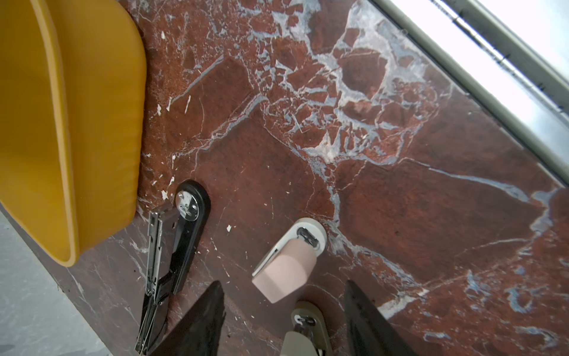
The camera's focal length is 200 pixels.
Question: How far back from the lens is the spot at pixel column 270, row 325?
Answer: Approx. 203 mm.

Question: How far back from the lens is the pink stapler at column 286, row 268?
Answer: Approx. 121 mm.

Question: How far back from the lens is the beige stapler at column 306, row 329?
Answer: Approx. 164 mm.

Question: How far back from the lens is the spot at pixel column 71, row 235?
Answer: Approx. 169 mm.

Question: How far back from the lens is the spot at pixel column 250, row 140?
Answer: Approx. 151 mm.

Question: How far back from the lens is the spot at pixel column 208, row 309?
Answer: Approx. 75 mm.

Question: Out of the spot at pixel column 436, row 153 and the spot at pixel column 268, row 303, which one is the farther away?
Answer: The spot at pixel column 268, row 303.

